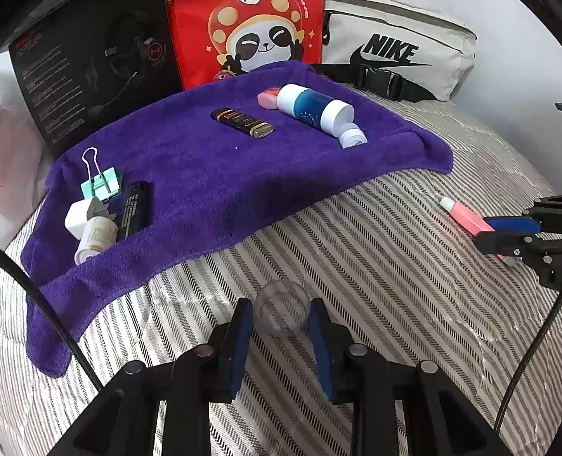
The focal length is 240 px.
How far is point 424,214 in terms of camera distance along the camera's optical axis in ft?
0.538

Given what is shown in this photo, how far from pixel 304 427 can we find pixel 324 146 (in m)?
0.210

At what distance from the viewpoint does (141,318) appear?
12.1cm

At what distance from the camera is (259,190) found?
0.130 m

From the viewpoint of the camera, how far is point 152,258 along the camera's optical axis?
0.401ft

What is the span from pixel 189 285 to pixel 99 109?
0.894 ft

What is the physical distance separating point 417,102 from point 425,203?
0.867 ft

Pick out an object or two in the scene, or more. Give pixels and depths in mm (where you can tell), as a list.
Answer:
- black box (90, 64)
- small clear cup (282, 315)
- mint binder clip (102, 181): 170 mm
- purple towel (207, 169): 190 mm

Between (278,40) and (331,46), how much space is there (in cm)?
10.6

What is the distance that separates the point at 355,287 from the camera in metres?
0.131

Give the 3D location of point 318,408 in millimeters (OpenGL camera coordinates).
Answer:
(19, -88, -92)

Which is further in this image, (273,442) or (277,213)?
(277,213)

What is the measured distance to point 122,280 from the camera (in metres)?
0.119

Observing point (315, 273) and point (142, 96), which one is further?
point (142, 96)

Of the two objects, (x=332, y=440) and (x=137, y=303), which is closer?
(x=332, y=440)

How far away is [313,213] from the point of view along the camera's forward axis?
0.164 meters

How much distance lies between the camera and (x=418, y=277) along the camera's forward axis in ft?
0.435

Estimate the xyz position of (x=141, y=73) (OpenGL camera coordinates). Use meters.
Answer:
(-0.176, 0.202, -0.219)
